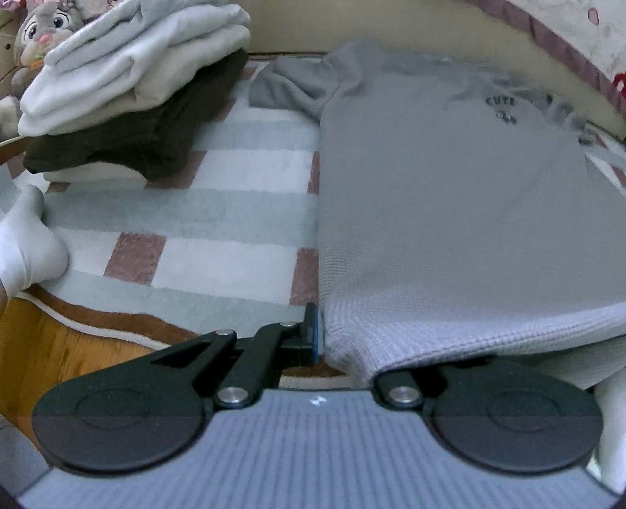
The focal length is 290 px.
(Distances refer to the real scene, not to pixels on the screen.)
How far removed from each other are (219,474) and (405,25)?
61.8 cm

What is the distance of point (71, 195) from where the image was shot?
0.919ft

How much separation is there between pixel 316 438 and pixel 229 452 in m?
0.017

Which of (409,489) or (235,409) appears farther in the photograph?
(235,409)

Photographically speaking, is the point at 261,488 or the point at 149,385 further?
the point at 149,385

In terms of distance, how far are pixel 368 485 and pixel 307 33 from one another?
1.940ft

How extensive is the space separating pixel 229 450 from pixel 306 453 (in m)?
0.015

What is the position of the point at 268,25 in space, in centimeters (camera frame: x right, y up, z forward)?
(-8.9, 42.2, 40.0)

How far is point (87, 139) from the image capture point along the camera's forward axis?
0.688 ft

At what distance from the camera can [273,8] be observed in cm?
36.9

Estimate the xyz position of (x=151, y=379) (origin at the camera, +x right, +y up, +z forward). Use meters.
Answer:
(-0.043, -0.031, 0.061)

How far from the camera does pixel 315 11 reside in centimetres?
38.1

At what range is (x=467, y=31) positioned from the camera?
1.270 feet

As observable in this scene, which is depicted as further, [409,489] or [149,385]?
[149,385]

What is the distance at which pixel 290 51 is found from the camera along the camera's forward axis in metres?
0.451

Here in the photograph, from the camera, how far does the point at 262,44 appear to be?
434 mm

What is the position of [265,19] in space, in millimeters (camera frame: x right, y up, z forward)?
(-94, 427, 388)

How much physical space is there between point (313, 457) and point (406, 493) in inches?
0.71

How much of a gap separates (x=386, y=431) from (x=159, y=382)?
55 mm

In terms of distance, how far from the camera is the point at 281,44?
1.432 feet

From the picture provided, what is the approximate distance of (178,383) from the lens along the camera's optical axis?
6.2cm
